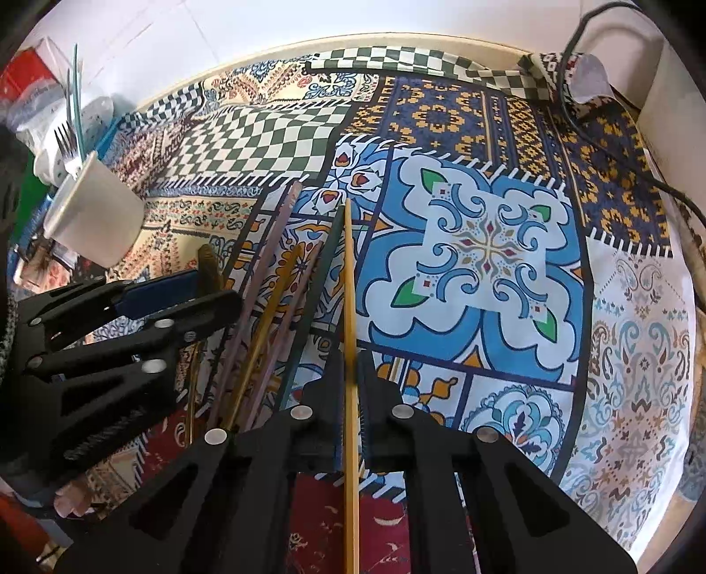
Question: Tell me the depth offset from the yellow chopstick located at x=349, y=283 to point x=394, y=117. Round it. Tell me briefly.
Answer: It's 6 cm farther away.

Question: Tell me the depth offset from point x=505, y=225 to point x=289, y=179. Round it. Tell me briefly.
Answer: It's 5 cm farther away.

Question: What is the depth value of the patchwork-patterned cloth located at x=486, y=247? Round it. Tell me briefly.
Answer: Estimated at 13 cm.

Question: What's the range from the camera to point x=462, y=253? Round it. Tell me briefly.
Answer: Looks like 13 cm.

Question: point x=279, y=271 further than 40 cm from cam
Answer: no

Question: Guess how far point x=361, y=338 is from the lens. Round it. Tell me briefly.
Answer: About 13 cm from the camera.

